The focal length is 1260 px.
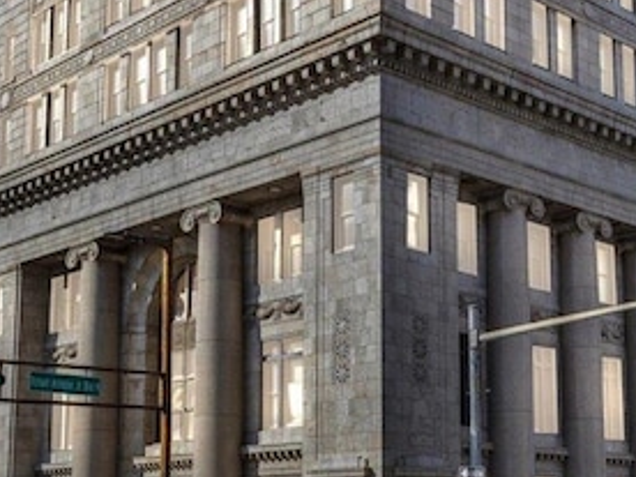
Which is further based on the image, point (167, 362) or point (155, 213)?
point (155, 213)

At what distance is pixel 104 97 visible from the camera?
51647 millimetres

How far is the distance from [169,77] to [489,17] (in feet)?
40.7

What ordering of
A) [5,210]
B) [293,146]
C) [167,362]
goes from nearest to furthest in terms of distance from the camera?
[167,362], [293,146], [5,210]

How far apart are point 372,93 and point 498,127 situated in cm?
589

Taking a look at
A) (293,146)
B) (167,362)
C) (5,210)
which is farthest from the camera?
(5,210)

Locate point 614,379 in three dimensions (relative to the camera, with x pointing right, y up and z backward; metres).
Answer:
(11.34, -5.37, -47.58)

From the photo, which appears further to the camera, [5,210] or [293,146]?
[5,210]

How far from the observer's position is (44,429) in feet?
175

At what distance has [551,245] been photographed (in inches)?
1834

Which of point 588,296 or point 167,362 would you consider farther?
point 588,296

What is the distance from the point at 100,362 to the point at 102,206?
616cm

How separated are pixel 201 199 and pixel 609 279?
16136mm

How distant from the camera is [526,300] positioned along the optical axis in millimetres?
43044

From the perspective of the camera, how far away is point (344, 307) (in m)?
38.9

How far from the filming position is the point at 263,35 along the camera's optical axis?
4427 cm

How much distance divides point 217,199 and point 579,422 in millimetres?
14948

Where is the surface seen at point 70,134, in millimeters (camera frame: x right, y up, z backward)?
(-10292, 4277, -53687)

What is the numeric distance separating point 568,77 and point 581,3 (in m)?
3.25

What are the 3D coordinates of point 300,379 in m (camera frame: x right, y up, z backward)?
(-0.57, -4.67, -41.77)

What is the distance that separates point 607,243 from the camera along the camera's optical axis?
160ft

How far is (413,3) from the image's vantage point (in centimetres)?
4116

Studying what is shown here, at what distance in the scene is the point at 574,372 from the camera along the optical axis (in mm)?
44352
